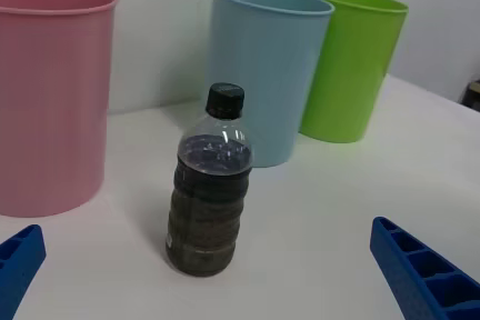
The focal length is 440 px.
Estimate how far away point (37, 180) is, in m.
0.44
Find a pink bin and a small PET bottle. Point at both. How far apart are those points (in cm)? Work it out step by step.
Pink bin: at (28, 89), depth ≈ 39.4 cm
Small PET bottle: at (208, 200), depth ≈ 37.6 cm
Difference across the image ≈ 18.9 cm
Depth difference = 39.4 - 37.6 = 1.8 cm
Distance = √(difference across the image² + depth difference²) = √(18.9² + 1.8²) = 19.0 cm
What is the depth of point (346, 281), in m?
0.43
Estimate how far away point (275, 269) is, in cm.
43.4
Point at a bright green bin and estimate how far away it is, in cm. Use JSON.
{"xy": [352, 61], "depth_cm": 64.9}
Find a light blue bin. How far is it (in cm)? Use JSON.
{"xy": [267, 70], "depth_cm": 54.6}
